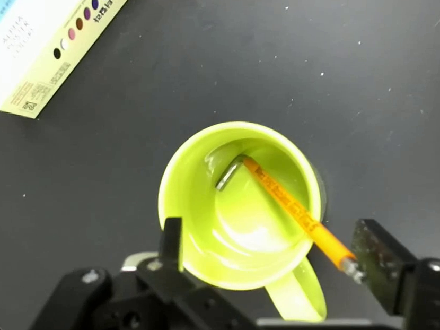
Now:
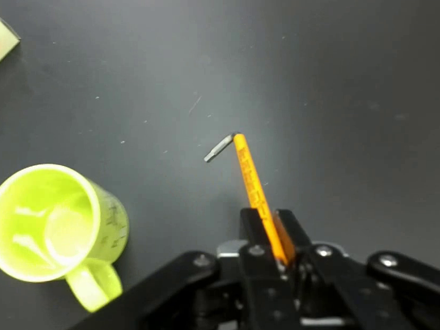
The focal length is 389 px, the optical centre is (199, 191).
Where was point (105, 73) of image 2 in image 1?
out of view
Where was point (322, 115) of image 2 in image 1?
out of view
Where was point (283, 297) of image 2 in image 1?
on the gripper
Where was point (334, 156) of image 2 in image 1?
out of view
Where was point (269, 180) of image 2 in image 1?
out of view
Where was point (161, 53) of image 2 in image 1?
out of view
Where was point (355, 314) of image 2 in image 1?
on the gripper
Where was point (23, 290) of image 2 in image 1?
hidden
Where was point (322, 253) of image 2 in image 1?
on the gripper
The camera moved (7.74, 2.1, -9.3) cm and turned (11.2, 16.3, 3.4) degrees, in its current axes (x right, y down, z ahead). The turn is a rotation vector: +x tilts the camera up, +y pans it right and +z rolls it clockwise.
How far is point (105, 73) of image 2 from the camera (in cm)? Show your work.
Same point in image 1: out of view, so can't triangulate
Depth ≈ 40.6 cm
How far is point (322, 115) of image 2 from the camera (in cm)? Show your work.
Same point in image 1: out of view, so can't triangulate
Depth ≈ 38.4 cm
